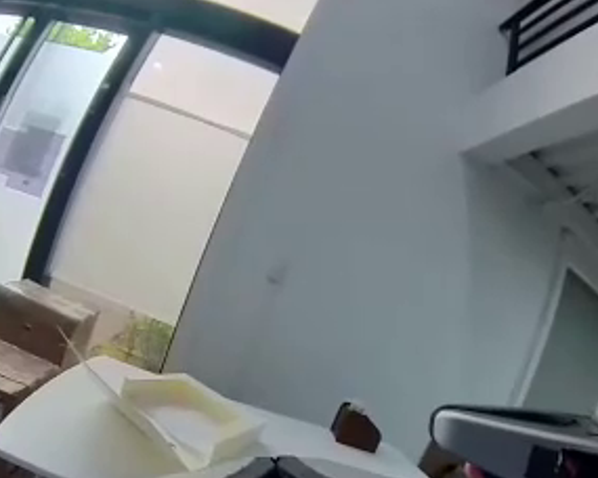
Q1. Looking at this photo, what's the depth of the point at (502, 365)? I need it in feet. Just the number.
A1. 6.2

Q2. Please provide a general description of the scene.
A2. The photo shows a tilted view of a high-walled room with large dark-framed glass panels on the left and a dark railing at the upper right. At the bottom, a pale open container and a small dark brown object rest on a table, and part of a grey and black device is visible at the lower right.

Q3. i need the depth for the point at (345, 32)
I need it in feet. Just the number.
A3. 6.0

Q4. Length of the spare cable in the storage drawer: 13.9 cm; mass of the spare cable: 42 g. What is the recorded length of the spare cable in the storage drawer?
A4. 13.9 cm

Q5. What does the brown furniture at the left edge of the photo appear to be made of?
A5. It appears to be wood.

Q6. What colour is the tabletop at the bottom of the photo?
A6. The tabletop is white.

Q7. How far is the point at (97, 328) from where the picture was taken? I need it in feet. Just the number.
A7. 5.3

